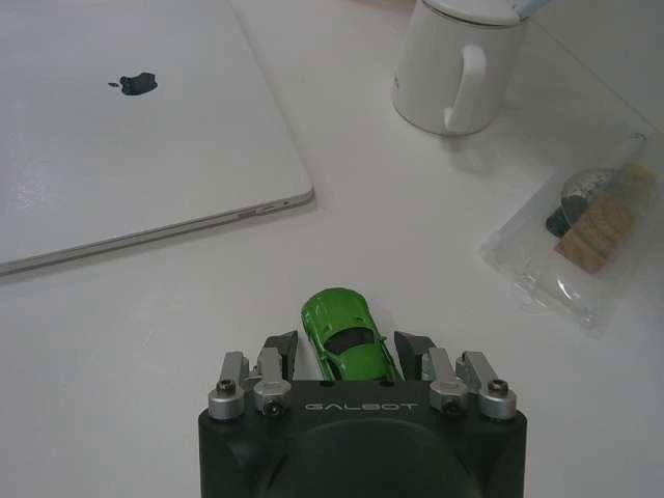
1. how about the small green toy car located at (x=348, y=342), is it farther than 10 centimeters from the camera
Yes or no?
Yes
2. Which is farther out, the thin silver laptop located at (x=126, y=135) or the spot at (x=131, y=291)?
The thin silver laptop located at (x=126, y=135)
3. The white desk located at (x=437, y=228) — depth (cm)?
28.5 centimeters
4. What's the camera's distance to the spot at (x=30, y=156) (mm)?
285 millimeters
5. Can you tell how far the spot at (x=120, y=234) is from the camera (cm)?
25.2 centimeters
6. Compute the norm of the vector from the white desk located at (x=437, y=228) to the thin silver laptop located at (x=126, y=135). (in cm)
23.9 centimeters
